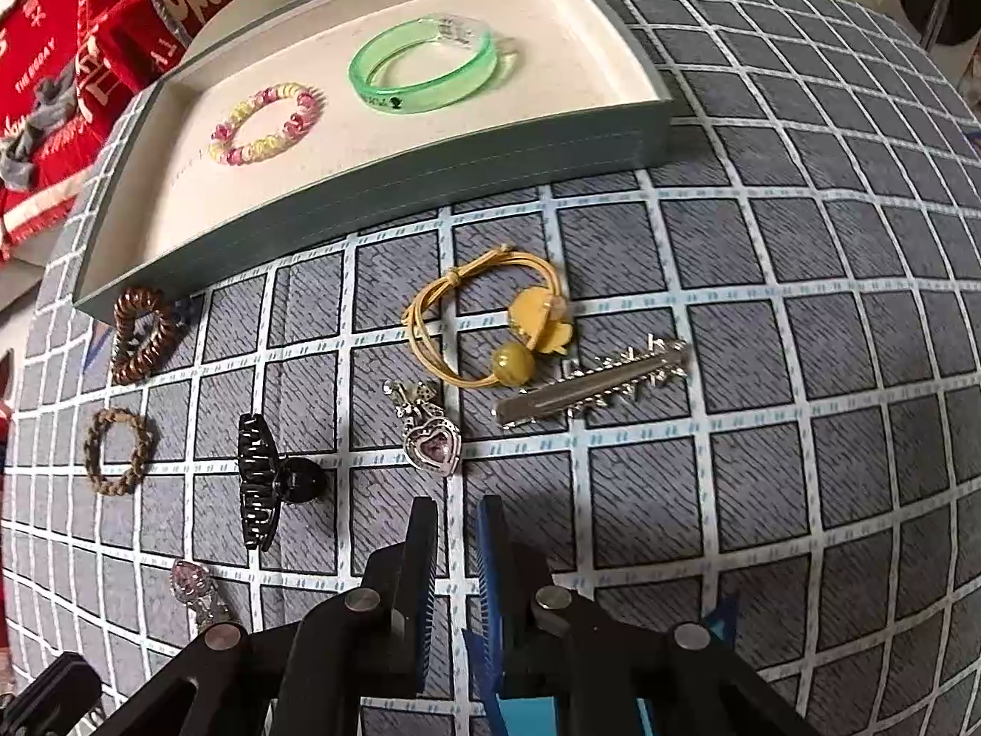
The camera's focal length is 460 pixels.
To grasp the silver heart pendant, what opening width is needed?

1.9 centimetres

If you stretched a string from the silver heart pendant at (429,445) straight to the shallow cream-lined tray at (151,238), how long would it be?

21.5 centimetres

